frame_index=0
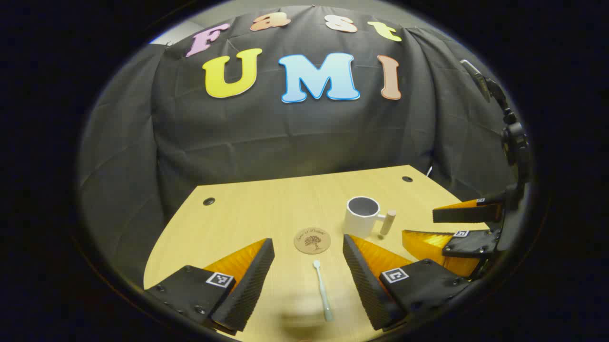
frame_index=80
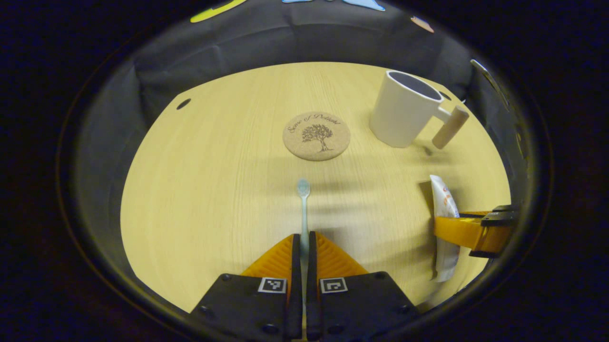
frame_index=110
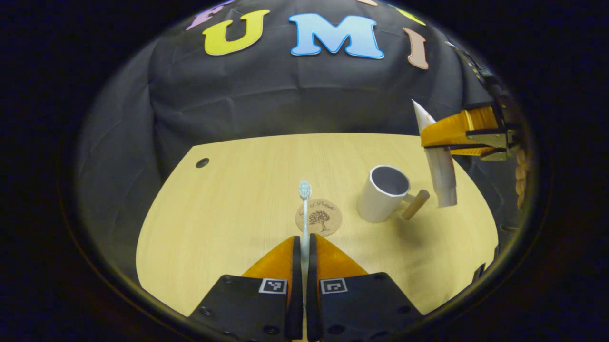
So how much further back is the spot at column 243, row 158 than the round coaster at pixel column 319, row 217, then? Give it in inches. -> approx. 6.9 inches
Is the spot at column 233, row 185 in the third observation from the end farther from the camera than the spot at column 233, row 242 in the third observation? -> yep
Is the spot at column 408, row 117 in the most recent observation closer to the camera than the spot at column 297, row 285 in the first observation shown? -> nope
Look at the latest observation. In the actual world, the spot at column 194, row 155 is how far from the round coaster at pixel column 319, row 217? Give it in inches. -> approx. 23.2 inches
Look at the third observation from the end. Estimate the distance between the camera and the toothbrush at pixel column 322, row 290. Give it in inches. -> approx. 8.9 inches
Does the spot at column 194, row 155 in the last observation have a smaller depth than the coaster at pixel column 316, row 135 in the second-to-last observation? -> nope
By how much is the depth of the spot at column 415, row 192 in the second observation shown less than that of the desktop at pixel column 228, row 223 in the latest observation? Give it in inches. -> 5.1 inches
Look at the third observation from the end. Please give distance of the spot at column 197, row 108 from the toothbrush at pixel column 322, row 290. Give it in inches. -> approx. 38.5 inches
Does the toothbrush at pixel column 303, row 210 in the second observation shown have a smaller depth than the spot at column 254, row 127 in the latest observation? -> yep
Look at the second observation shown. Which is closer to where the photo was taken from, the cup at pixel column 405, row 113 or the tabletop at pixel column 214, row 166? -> the cup
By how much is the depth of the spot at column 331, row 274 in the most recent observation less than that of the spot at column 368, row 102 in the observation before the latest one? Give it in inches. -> 6.4 inches
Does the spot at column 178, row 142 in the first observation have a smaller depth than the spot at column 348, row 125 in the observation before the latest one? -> nope
